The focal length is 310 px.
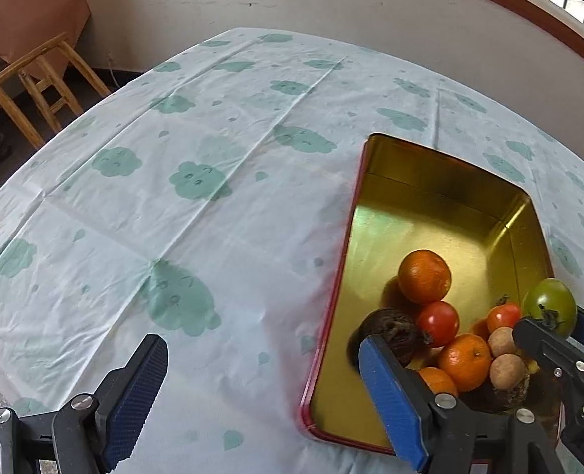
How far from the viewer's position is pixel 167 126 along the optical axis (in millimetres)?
320

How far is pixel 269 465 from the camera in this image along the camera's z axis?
139 millimetres

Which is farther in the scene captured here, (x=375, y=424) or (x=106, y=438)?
(x=375, y=424)

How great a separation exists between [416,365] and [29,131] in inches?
41.57

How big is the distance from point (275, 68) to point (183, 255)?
0.357 m

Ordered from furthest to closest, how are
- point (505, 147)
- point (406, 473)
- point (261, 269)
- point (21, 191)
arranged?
point (505, 147), point (21, 191), point (261, 269), point (406, 473)

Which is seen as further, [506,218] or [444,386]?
[506,218]

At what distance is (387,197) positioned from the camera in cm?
27.1

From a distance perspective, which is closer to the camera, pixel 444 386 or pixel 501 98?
pixel 444 386

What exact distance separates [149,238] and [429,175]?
0.831 feet

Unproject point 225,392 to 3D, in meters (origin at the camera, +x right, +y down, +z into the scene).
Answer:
(-0.039, 0.093, 0.164)

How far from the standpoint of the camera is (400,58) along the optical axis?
0.886m

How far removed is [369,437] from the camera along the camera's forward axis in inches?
6.02

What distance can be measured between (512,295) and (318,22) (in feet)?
3.587

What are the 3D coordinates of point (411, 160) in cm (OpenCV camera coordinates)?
(10.9, -7.0, 26.0)

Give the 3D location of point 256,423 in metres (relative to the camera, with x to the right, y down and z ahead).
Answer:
(-0.019, 0.108, 0.154)

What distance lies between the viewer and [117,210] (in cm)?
24.1

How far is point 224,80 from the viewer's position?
15.76 inches

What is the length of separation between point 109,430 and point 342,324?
16.2 centimetres

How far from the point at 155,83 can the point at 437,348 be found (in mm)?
485

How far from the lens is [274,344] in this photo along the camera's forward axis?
0.609 ft

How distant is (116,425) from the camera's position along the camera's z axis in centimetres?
5.9

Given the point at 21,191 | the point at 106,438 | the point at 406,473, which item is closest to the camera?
the point at 106,438
